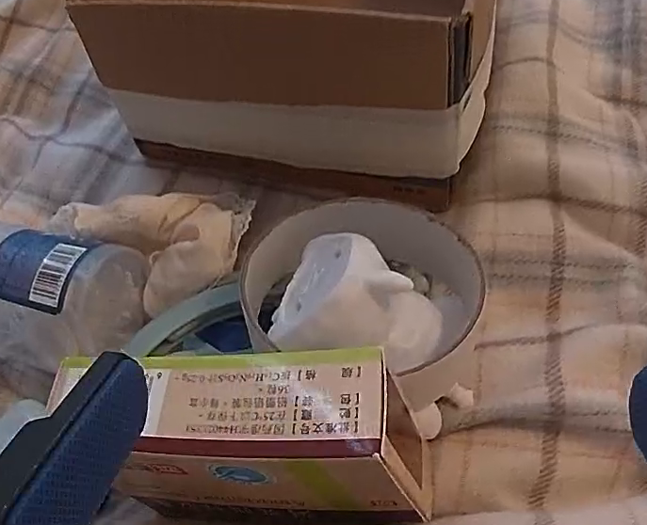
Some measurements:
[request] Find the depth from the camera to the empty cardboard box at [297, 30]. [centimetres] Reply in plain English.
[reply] It's about 20.2 centimetres away.
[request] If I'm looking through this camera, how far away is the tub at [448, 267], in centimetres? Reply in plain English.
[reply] The camera is 19.7 centimetres from the tub at [448, 267].
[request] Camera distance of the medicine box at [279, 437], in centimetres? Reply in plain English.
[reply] 12.9 centimetres from the camera.
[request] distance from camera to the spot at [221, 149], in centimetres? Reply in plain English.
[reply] The spot at [221, 149] sits about 28.2 centimetres away.
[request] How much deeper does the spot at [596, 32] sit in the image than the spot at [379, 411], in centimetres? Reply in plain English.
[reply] 18.5 centimetres.
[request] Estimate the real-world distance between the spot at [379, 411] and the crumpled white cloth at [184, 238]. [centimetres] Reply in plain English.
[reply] ~14.2 centimetres
